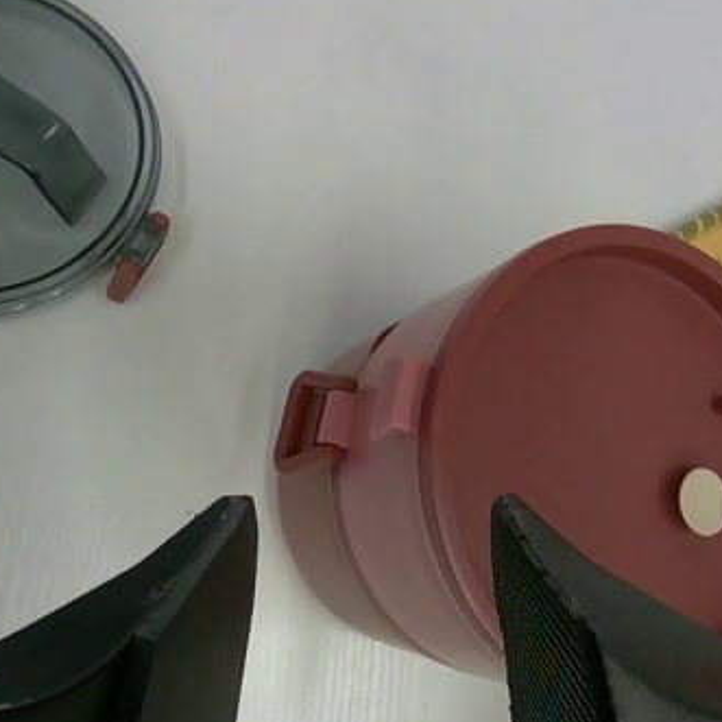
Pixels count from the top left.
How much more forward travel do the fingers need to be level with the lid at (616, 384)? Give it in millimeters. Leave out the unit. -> 93
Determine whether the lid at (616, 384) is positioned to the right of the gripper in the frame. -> Yes
